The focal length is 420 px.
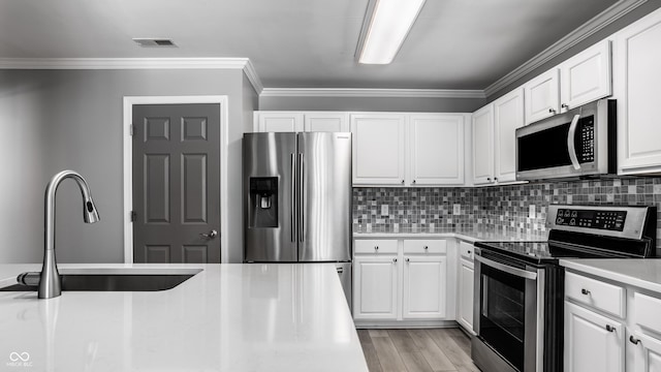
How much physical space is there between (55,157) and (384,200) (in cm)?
306

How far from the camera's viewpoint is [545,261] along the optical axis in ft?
7.21

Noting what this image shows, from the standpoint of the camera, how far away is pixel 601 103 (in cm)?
215

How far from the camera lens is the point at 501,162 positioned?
3.45 metres

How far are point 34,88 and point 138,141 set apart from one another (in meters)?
0.98

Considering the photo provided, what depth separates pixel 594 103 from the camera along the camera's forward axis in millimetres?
2209

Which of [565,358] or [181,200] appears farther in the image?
[181,200]

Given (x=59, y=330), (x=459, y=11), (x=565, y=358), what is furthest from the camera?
(x=459, y=11)

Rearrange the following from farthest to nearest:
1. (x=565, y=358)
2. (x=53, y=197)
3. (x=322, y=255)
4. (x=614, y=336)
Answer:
(x=322, y=255)
(x=565, y=358)
(x=614, y=336)
(x=53, y=197)

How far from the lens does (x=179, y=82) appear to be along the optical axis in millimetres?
3572

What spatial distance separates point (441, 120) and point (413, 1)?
2056mm

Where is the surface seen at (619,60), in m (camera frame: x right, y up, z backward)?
(1.43, 0.62, -2.10)

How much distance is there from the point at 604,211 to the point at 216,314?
2.36 metres

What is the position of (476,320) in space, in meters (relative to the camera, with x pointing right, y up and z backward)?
(1.05, -0.97, -3.05)

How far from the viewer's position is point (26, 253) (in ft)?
11.8

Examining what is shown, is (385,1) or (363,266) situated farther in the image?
(363,266)

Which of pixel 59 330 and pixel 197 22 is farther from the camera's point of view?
pixel 197 22

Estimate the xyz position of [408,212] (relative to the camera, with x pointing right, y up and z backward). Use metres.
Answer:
(0.82, -0.28, -4.47)

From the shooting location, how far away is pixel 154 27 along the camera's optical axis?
287cm

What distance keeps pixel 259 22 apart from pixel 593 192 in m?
2.46

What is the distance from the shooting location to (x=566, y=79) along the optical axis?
100.0 inches

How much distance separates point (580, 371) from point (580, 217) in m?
1.04

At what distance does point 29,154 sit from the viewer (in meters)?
3.58
